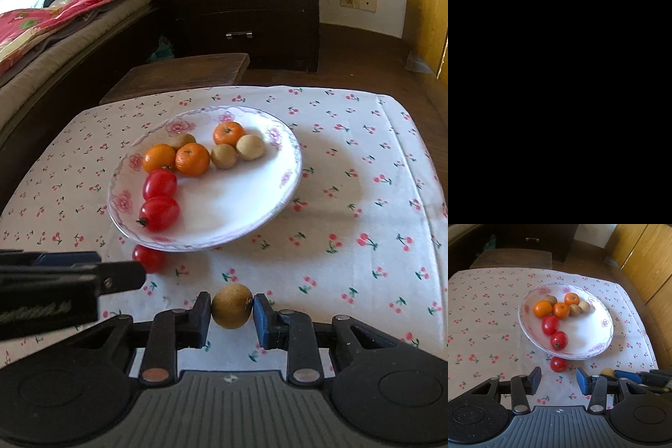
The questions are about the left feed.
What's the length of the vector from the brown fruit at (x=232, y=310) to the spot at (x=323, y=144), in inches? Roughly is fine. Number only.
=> 9
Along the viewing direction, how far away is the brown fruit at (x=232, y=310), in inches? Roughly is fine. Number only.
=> 5
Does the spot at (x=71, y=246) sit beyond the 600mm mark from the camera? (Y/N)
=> N
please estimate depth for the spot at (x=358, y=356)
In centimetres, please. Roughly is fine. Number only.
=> 6
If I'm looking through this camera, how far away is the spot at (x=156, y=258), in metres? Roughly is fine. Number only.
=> 0.20
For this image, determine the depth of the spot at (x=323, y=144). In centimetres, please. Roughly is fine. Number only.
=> 26
